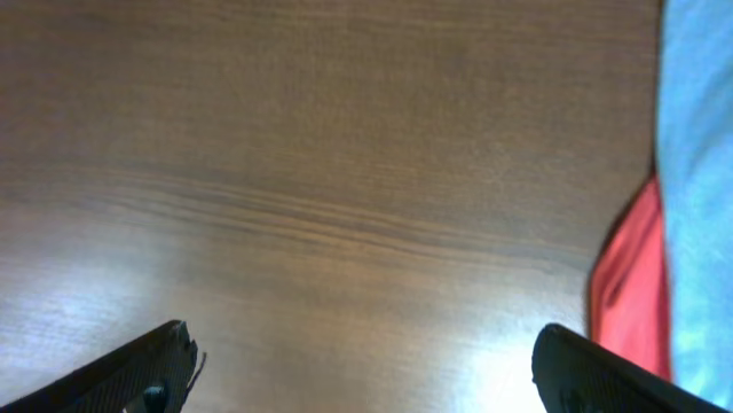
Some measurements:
> Give the straight-line distance between the fabric @ <630, 298> and the tool tip. Answer in m.
0.269
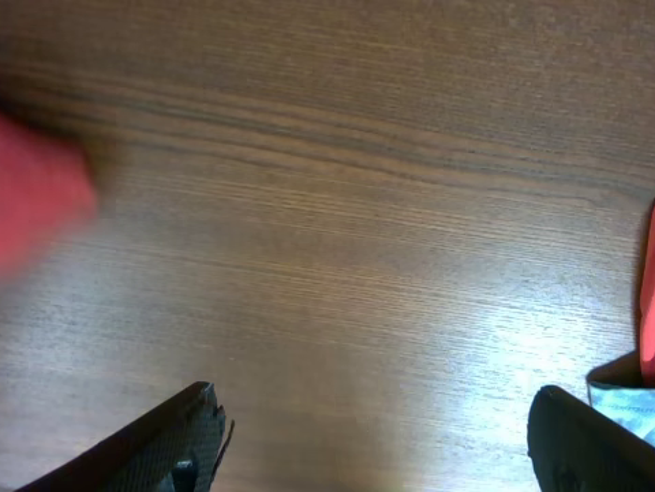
> Give the straight-line distance between the fabric @ <15, 183> and the tool tip. Answer in m.
0.283
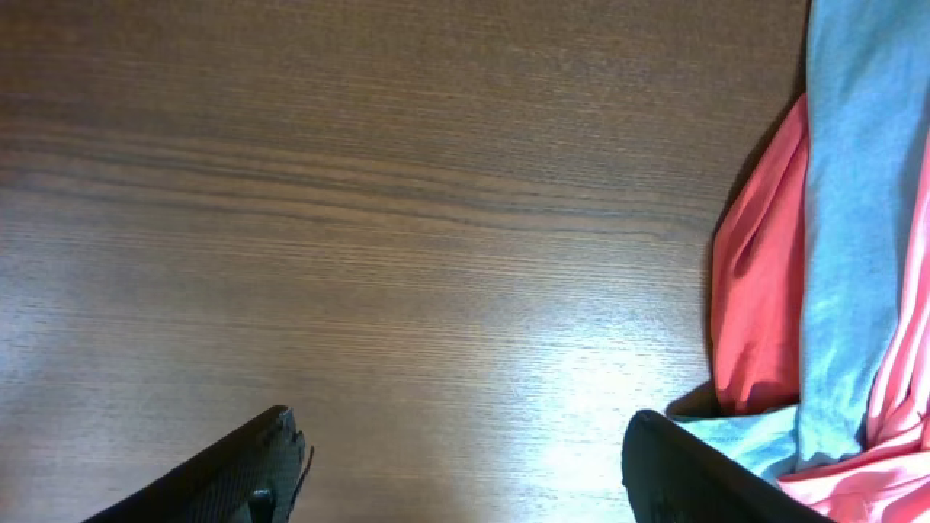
> Give the straight-line distance between the fabric @ <869, 488> and the tool tip. Answer in m.
0.330
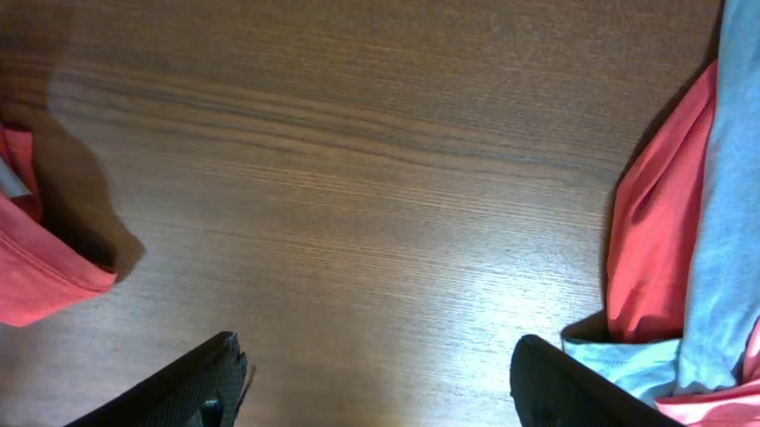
> Give the straight-line distance between the fabric @ <51, 279> and the tool tip. Answer in m.
0.288
